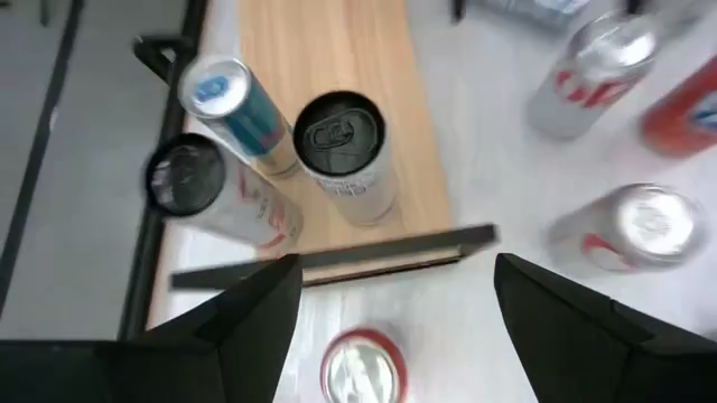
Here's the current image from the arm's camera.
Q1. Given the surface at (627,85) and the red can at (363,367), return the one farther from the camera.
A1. surface at (627,85)

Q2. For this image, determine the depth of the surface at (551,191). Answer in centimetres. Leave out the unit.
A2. 38

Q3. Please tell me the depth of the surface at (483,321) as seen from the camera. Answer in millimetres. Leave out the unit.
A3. 355

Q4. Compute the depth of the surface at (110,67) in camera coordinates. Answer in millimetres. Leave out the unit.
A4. 1575

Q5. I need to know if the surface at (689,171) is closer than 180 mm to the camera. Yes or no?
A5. no

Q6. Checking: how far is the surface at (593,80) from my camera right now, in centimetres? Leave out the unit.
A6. 29

